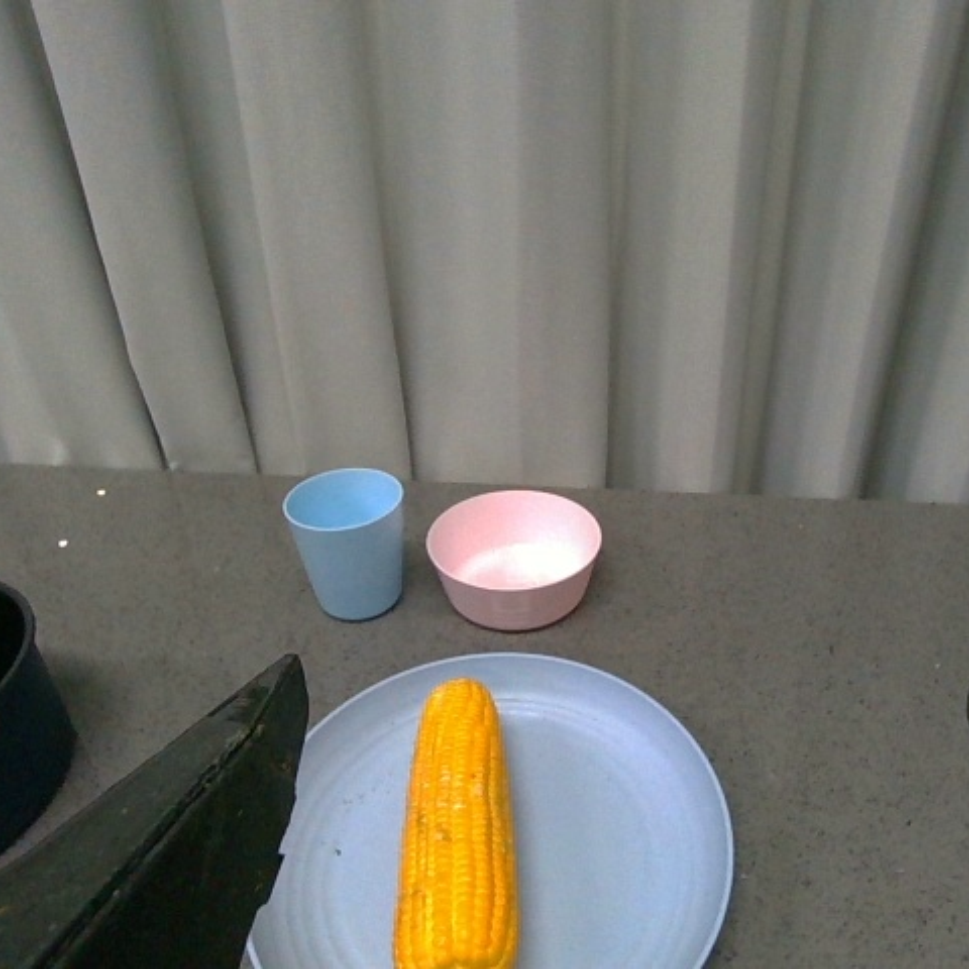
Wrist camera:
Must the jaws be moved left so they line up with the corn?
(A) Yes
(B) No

(A)

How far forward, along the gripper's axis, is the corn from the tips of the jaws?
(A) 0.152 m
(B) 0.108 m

(A)

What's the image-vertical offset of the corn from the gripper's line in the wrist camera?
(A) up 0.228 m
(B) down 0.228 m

(B)

